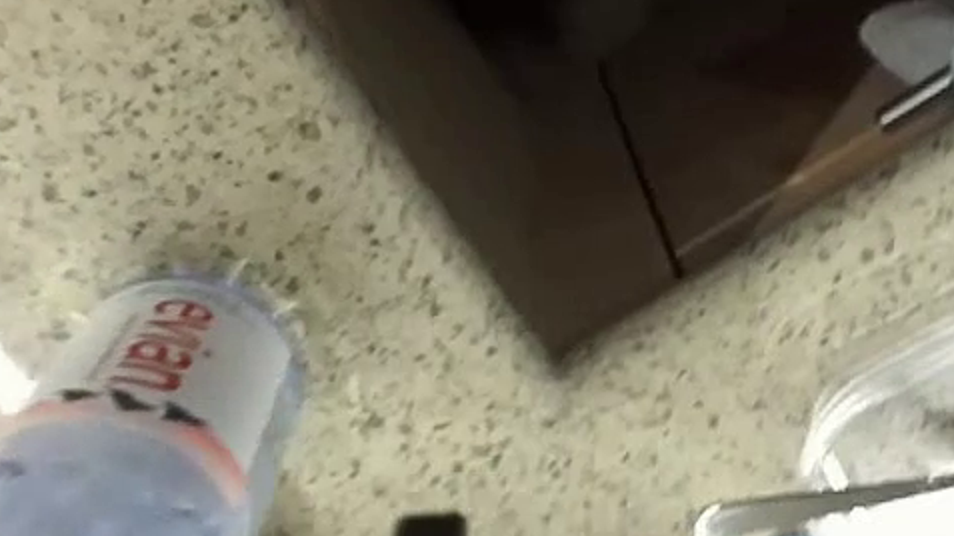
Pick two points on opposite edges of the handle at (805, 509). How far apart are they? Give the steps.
True size ≈ 9.2 cm
Edge pixels: (693, 524), (931, 493)
Apparent size = √((931 - 693)² + (524 - 493)²) = 240 px
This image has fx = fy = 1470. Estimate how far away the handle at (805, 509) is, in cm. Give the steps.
Depth = focal length · true size / apparent size = 1470 · 9.2 / 240 = 56.3 cm
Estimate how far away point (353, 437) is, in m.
0.546
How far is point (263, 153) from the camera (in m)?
0.504
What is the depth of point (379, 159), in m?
0.508
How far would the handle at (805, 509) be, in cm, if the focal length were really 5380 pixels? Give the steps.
Depth = focal length · true size / apparent size = 5380 · 9.2 / 240 = 206.2 cm
